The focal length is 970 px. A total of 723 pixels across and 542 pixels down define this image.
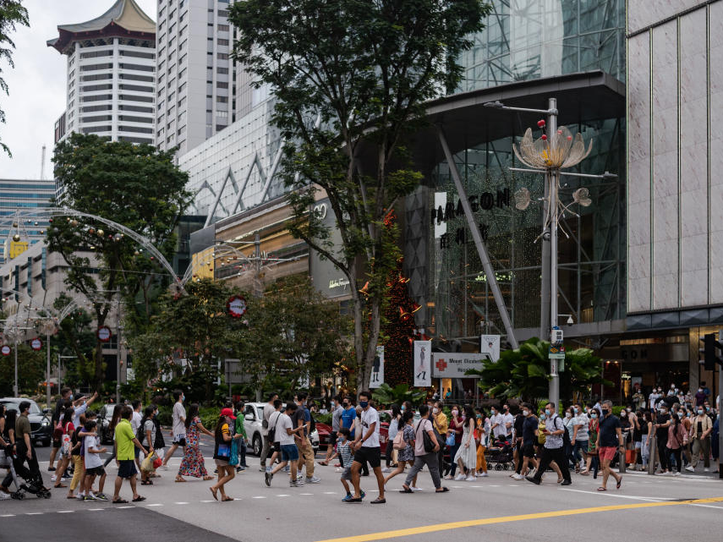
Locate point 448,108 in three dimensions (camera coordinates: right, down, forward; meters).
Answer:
(4.36, -8.14, 48.38)

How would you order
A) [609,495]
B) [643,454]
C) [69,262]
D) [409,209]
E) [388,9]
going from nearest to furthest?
[609,495] → [643,454] → [388,9] → [69,262] → [409,209]

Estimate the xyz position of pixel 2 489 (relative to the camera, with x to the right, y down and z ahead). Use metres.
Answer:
(-6.58, 4.01, 17.78)

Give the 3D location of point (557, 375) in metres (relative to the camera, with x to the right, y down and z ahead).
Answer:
(5.22, 2.79, 25.69)

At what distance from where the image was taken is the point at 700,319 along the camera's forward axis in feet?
133

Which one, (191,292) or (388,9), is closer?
(388,9)

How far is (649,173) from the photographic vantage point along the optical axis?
43354 millimetres

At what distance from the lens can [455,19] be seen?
30.4 meters

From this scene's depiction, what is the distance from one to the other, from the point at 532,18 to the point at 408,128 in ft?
71.9

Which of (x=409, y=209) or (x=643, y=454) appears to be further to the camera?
(x=409, y=209)

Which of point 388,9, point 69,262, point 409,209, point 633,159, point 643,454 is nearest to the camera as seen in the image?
point 643,454

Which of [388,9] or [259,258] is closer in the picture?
[388,9]

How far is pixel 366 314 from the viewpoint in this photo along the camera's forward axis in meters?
42.2

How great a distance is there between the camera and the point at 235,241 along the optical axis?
259 feet

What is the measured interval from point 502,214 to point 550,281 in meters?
26.7

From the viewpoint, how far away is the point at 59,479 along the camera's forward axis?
19.5 metres

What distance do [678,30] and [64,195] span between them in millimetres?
32714

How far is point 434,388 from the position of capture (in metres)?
53.5

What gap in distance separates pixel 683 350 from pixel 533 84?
50.8ft

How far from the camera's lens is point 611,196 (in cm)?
4857

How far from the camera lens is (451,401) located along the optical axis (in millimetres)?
46223

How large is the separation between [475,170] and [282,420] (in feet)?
129

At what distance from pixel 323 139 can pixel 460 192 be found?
67.5 feet
